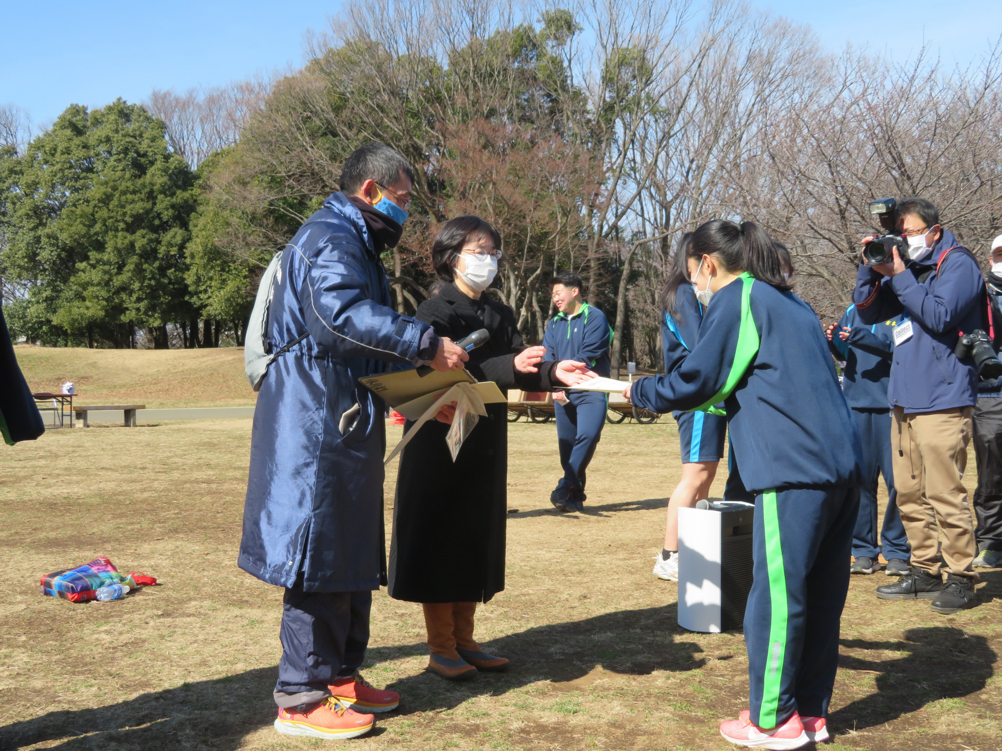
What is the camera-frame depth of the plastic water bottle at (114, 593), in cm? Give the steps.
Opposite edges: (95, 595), (130, 588)
True span parallel to the image plane ≈ 19.9 cm
Span in pixels = √((130 - 95)² + (595 - 588)²) = 36 px
Focal length ≈ 840 px
Distance from the camera = focal length × true span / span in pixels = 840 × 19.9 / 36 = 464.3 cm
